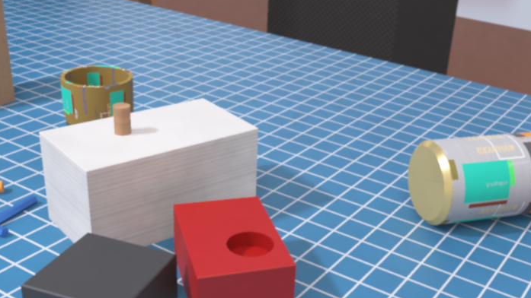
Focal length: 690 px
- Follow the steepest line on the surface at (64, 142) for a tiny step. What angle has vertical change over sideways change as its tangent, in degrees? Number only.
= 0
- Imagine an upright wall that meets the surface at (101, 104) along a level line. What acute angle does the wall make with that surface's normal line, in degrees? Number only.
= 89
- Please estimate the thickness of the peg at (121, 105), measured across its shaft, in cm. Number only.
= 1
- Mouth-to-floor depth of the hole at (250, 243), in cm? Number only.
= 1
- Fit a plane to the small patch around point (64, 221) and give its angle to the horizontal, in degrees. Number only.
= 90
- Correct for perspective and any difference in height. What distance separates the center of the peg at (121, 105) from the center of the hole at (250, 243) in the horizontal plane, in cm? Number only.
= 13
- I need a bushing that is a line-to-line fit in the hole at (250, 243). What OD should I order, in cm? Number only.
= 3
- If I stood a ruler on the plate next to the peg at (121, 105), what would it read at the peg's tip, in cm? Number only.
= 2
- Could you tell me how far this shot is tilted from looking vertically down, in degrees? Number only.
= 66
